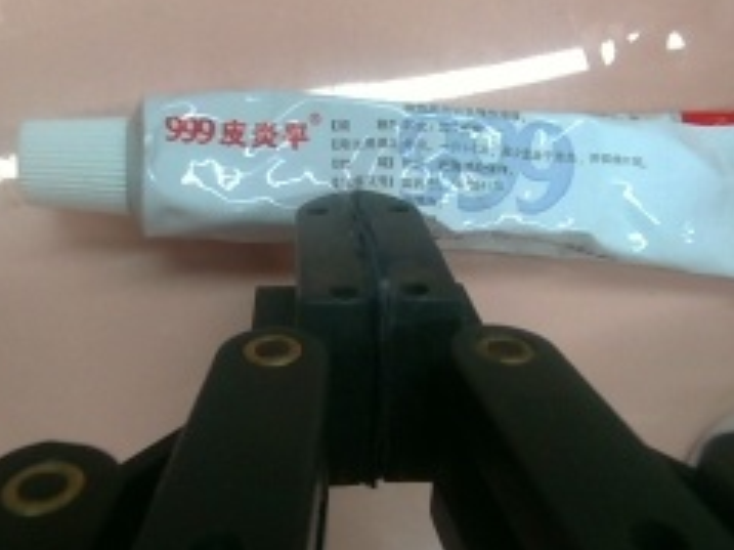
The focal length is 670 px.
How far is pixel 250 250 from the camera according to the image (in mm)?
117

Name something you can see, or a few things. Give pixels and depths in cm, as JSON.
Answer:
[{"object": "tube", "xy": [523, 182], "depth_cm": 10.9}]

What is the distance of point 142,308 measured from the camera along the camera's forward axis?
111mm

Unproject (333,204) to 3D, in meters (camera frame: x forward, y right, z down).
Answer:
(0.095, -0.005, -0.010)

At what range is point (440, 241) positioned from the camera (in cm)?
11.0

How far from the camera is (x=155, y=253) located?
0.371 ft

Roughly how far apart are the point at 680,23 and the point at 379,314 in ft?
0.35

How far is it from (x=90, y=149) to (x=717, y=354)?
11.8 cm

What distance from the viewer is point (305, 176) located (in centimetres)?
10.1

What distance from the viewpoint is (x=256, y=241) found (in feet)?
0.34

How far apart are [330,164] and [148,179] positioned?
1.06 inches

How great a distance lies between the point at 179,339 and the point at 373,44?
0.213 feet

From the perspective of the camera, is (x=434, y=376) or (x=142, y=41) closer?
(x=434, y=376)

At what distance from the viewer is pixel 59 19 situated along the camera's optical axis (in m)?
0.12

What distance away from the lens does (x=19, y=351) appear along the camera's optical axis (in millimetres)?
107

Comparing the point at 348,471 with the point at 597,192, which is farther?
the point at 597,192

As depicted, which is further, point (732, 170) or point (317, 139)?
point (732, 170)

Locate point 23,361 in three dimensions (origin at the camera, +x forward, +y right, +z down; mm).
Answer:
(106, -57, 14)
